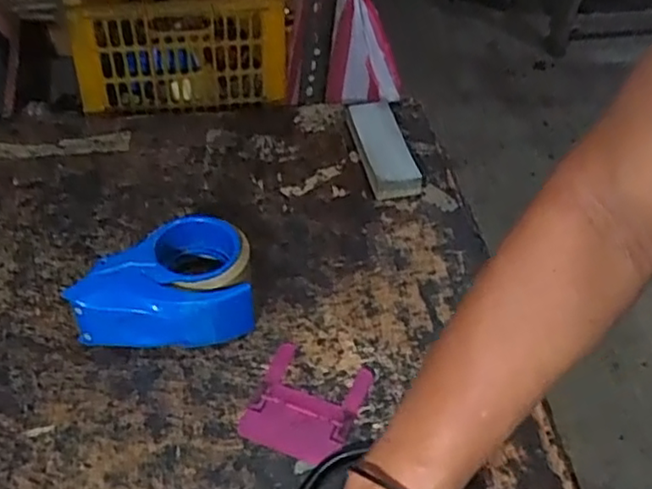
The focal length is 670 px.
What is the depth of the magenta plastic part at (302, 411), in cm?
55.9
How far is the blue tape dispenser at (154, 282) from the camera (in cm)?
60.7
